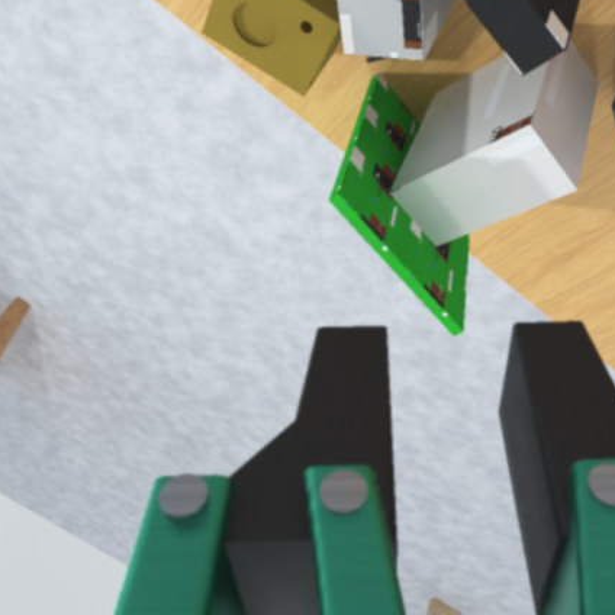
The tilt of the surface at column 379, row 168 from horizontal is 77°.
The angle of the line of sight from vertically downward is 53°.
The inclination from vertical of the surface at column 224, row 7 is 90°.
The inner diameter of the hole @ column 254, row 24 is 3 cm.
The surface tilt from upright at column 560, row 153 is 1°.
